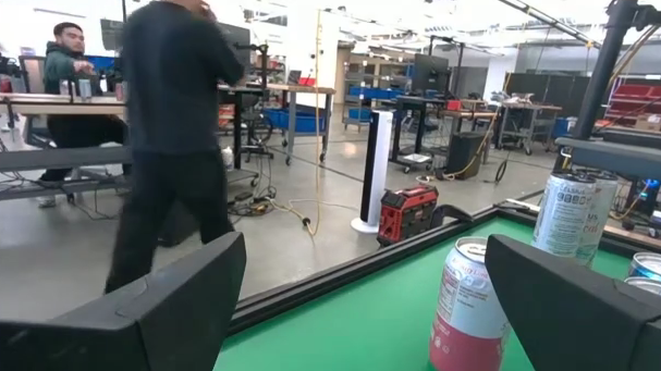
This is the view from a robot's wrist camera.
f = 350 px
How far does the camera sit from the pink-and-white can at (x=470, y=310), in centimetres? 27.9 cm
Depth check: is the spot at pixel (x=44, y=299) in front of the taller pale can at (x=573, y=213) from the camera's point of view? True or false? false
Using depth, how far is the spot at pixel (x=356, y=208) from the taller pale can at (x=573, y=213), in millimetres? 2300 mm
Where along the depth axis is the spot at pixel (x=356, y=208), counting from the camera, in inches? 108.3 in
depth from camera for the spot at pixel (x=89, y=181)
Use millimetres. 2578 mm
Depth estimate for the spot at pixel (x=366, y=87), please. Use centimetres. 463.9 cm
